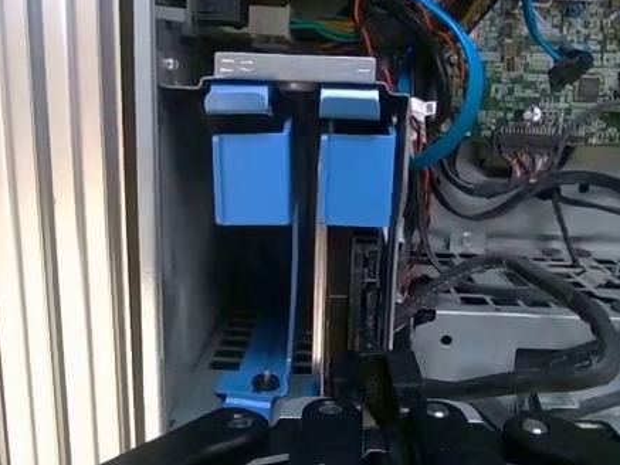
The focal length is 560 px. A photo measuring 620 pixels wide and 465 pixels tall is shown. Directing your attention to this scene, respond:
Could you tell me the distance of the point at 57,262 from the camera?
33.8 cm

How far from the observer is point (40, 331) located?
350mm

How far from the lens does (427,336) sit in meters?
0.229

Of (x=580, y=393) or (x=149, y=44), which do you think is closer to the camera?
(x=149, y=44)

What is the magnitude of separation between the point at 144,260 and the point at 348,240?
5.8 centimetres

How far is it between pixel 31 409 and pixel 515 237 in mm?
315

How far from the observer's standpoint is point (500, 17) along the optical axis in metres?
0.268

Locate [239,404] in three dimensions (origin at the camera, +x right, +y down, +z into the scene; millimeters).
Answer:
(-24, 59, 196)

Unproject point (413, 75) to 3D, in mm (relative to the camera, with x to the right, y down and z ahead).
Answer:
(44, -67, 234)

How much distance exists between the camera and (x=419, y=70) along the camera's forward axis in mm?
232

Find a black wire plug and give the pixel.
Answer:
[375, 306]

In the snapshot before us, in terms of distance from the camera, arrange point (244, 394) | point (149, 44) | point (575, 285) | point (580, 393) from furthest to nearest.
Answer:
point (575, 285) > point (580, 393) > point (244, 394) > point (149, 44)

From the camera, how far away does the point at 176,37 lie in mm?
158

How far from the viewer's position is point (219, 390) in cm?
20.5

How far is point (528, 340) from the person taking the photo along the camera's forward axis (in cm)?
22.7

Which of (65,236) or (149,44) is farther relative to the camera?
(65,236)

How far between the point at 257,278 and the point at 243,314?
0.037m

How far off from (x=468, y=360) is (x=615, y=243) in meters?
0.135
